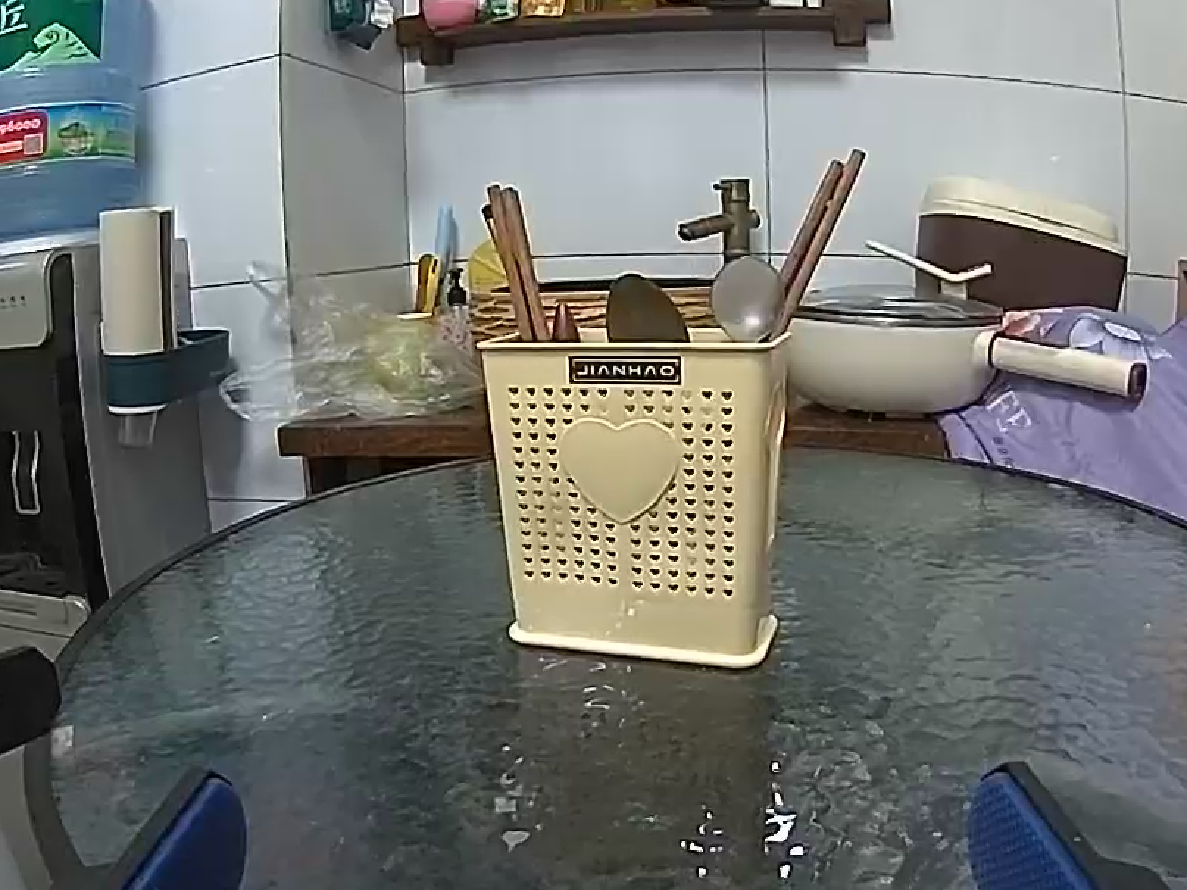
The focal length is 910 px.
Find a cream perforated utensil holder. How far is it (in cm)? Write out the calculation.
Pixel: (640, 459)
Edges: (501, 494), (776, 501)
Apparent span = √((776 - 501)² + (501 - 494)²) = 275 px
Physical span ≈ 13.5 cm
Distance from the camera = focal length × physical span / apparent span = 910 × 13.5 / 275 = 44.7 cm
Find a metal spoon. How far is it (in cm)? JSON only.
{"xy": [746, 293], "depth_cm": 43.4}
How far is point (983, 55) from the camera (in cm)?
121.5
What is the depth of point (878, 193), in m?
1.317
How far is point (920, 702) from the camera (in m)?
0.398
